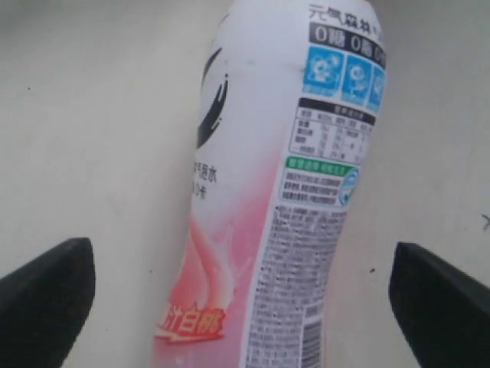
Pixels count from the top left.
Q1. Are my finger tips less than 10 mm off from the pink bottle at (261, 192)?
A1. nope

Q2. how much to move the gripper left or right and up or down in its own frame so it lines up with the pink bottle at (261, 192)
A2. right by 4 mm, then up by 23 mm

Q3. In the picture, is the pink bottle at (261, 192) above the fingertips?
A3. yep

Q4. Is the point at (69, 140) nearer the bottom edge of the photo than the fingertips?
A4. nope

